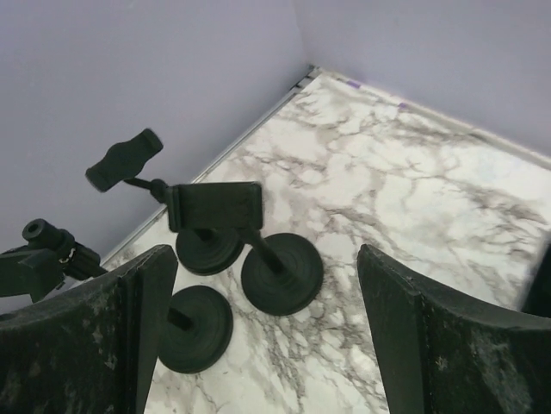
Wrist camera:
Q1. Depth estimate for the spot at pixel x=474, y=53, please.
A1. 41.1 centimetres

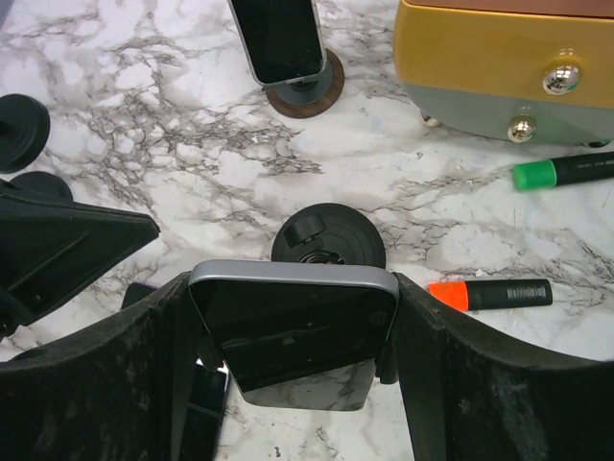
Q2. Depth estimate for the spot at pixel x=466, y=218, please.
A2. 37.2 centimetres

